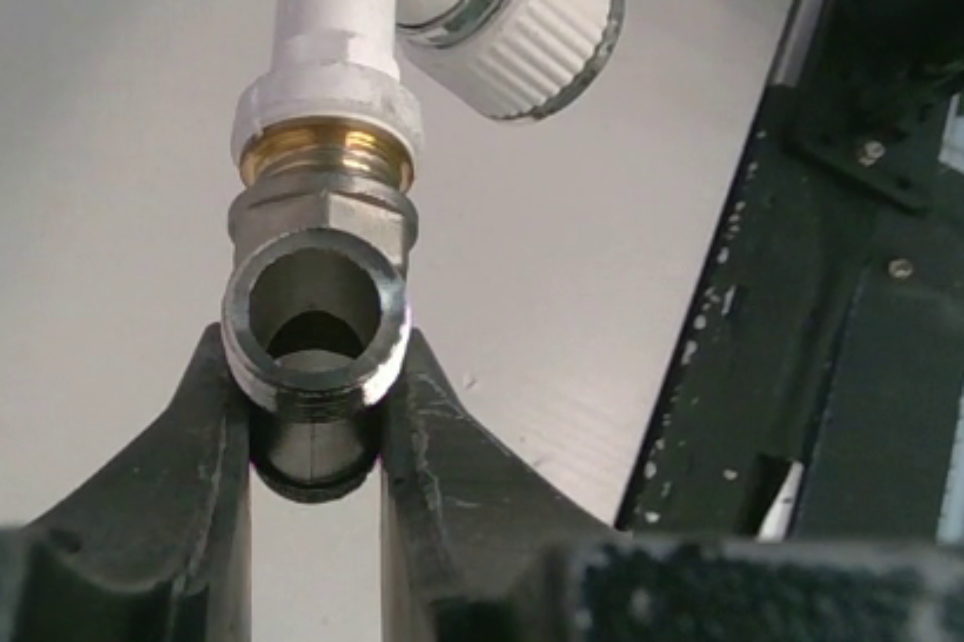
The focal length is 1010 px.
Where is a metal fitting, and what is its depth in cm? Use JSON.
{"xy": [320, 212], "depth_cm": 12.8}
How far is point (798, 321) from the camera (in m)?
0.419
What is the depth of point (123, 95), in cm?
39.4
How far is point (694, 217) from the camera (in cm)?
43.0
